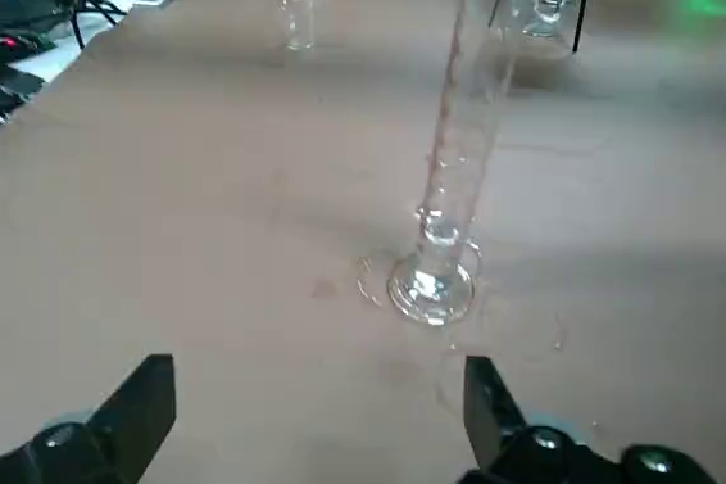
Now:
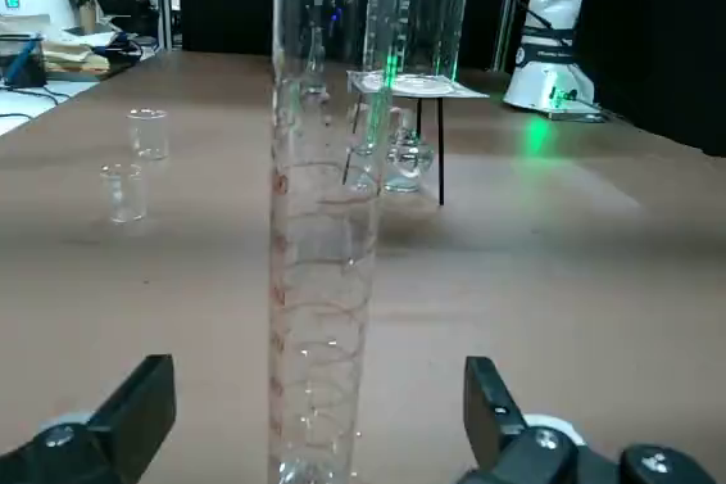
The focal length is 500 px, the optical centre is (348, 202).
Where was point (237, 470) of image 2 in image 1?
[394, 227]
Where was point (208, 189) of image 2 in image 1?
[363, 23]
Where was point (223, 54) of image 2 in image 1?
out of view
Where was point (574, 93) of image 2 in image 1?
out of view
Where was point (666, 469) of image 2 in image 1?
on the gripper
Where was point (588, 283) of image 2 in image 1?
[700, 136]
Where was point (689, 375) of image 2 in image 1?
out of view
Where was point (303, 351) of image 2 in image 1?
[459, 146]
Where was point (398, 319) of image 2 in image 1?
[517, 146]
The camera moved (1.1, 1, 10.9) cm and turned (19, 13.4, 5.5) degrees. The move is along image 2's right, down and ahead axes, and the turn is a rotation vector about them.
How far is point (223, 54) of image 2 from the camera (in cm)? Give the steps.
In image 1: out of view, so can't triangulate
Depth ≈ 162.1 cm
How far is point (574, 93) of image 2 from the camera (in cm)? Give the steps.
In image 1: out of view, so can't triangulate
Depth ≈ 111.3 cm
